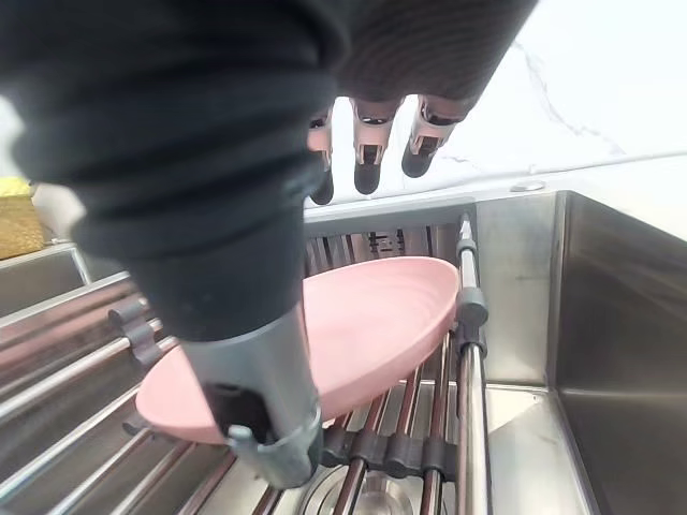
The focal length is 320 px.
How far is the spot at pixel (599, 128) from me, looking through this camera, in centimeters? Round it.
36
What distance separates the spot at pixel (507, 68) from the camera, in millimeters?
377
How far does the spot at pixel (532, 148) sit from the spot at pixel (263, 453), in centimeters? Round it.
45
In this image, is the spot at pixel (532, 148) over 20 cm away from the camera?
yes
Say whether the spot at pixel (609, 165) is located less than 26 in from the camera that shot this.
yes
